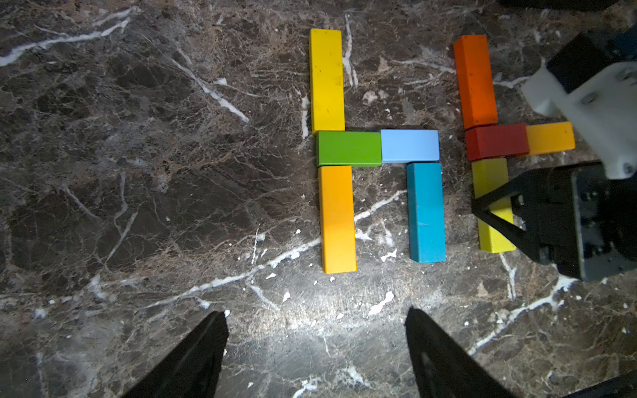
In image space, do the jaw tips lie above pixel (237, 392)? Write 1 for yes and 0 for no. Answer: 1
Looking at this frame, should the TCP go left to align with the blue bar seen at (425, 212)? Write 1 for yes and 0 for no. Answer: 0
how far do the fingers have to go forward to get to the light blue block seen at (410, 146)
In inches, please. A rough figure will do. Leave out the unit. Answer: 6
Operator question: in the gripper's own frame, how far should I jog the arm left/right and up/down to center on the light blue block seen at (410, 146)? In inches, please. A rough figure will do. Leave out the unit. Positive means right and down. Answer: (+4, -1)
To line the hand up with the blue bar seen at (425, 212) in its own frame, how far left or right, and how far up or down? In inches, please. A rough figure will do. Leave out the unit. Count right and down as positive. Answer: (+4, +1)
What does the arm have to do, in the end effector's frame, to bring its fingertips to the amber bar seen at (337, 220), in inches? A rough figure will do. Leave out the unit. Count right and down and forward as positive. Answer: (+1, +1, +4)
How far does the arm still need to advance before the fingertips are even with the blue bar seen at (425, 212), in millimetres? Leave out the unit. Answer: 122
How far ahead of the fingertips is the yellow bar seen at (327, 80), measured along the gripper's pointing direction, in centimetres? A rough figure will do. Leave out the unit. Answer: 17
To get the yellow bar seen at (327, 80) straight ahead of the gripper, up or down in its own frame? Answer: up
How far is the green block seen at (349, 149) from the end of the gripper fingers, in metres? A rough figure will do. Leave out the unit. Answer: 0.15
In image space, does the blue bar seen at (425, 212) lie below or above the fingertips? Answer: above
